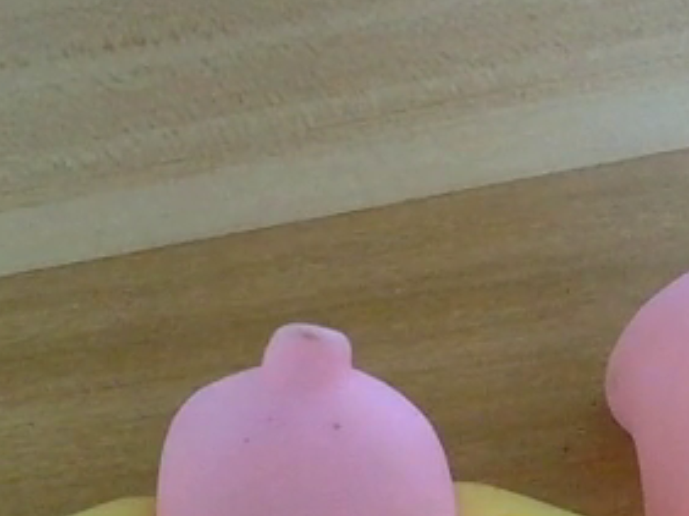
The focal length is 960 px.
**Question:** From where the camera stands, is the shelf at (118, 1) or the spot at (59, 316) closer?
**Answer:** I'd say the spot at (59, 316).

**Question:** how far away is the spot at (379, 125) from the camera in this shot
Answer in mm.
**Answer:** About 130 millimeters from the camera.

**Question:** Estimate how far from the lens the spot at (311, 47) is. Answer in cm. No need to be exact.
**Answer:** Looks like 14 centimeters.

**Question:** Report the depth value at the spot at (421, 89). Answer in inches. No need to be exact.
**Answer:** Roughly 5 inches.

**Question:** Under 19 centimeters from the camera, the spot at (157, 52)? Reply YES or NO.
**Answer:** YES

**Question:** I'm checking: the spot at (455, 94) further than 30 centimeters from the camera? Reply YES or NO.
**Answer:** NO

